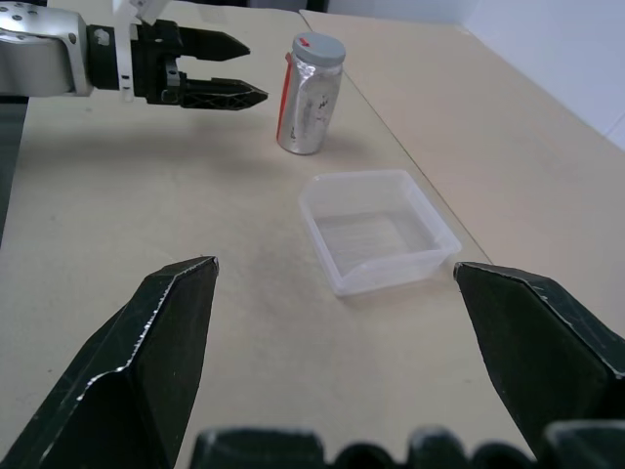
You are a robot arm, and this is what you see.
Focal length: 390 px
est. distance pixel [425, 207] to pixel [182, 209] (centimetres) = 21.5
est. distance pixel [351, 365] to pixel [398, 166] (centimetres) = 24.7
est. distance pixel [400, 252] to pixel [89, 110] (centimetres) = 33.5
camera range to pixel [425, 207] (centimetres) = 35.2
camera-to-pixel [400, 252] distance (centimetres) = 33.4
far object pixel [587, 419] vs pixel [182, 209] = pixel [182, 209]
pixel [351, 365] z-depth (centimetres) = 25.6
